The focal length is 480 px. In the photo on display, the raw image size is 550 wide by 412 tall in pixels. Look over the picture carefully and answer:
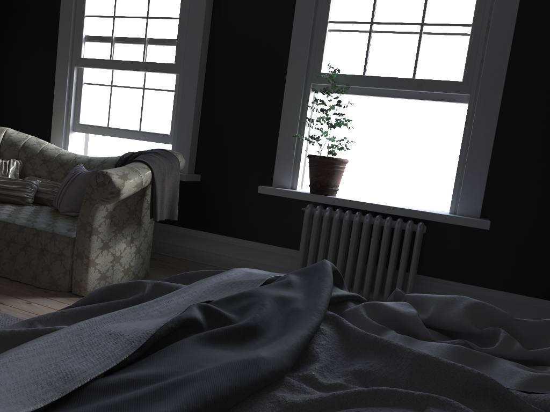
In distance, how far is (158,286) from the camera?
1645mm

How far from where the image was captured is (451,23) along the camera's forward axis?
3922 millimetres

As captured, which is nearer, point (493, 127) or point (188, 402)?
point (188, 402)

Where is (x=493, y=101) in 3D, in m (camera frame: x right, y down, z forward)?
(1.75, -0.91, 3.80)

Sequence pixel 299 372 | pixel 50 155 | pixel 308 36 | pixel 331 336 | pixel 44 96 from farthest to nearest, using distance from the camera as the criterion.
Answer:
pixel 44 96 → pixel 50 155 → pixel 308 36 → pixel 331 336 → pixel 299 372

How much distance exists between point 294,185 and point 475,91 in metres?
1.73

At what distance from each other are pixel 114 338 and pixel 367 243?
3213 mm

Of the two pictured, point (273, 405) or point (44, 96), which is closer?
point (273, 405)

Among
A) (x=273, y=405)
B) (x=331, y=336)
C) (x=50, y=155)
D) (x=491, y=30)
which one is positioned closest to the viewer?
(x=273, y=405)

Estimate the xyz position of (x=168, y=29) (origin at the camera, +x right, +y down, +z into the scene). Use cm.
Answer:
(-109, -191, 488)

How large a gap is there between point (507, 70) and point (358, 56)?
4.02 ft

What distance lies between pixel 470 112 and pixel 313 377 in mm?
3374

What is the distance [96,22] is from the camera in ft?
17.0

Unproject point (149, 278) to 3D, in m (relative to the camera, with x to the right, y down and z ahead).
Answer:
(-1.10, 0.55, 4.17)

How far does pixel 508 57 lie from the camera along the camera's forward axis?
3.75 m

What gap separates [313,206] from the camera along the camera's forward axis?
4.26 metres

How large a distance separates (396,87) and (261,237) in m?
1.89

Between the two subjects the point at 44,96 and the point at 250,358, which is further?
the point at 44,96

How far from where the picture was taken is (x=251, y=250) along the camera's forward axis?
15.7 ft

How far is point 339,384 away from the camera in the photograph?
44.3 inches

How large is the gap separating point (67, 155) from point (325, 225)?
273cm

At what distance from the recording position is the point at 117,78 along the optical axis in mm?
5209

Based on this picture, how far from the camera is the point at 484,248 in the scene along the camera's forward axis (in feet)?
13.2
